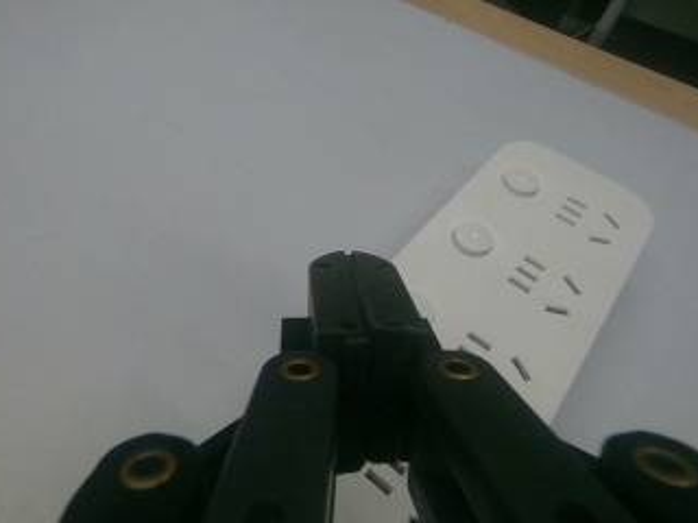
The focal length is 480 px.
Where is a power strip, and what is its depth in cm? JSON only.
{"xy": [542, 256], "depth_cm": 17.4}
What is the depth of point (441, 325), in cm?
15.4
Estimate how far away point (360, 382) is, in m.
0.078
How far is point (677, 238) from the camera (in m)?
0.231
